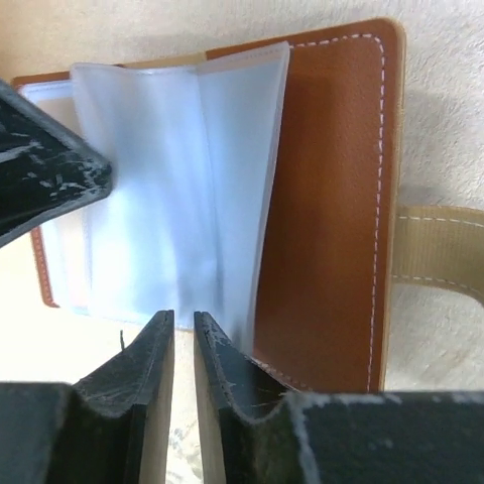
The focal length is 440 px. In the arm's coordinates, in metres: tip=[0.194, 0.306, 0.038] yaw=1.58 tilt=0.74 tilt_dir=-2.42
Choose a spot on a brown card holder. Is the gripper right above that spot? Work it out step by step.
Brown card holder: at (463, 251)
Where the gripper would land: (218, 298)
Offset right in the picture ≈ 0.077 m
Offset up in the picture ≈ 0.032 m
Picture right, in the arm's axes = (cos(yaw), sin(yaw)) = (cos(1.58), sin(1.58)) = (-0.009, 1.000)
Picture up, in the arm's axes = (-sin(yaw), cos(yaw)) = (-1.000, -0.009)
Move = offset right × picture right + offset up × picture up = 0.077 × (-0.009, 1.000) + 0.032 × (-1.000, -0.009) = (-0.033, 0.077) m
New position = tip + move = (0.194, 0.306) + (-0.033, 0.077) = (0.161, 0.383) m
Length of the move = √((-0.033)² + 0.077²) = 0.084 m
Lined up (within 0.02 m)? 0.084 ≥ 0.02, so no
